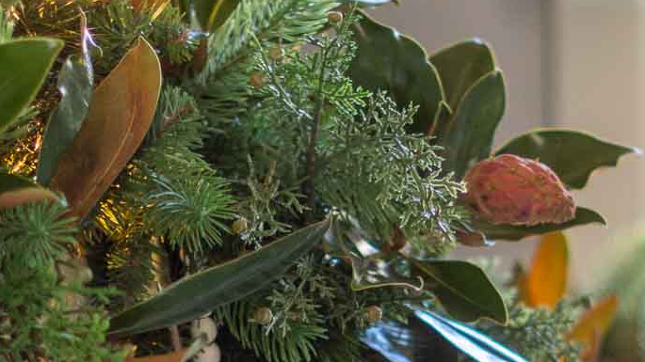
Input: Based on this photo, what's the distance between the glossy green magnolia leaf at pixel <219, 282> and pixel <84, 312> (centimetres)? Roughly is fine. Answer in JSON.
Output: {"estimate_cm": 7}
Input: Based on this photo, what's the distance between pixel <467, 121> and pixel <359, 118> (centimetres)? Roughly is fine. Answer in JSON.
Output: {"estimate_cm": 10}
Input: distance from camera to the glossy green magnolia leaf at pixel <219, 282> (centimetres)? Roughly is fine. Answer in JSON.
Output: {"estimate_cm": 124}
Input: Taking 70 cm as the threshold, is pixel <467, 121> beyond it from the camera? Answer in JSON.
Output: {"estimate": true}
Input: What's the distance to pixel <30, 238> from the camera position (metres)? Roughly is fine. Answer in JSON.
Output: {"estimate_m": 1.21}
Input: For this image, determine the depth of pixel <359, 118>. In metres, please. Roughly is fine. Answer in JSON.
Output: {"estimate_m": 1.32}
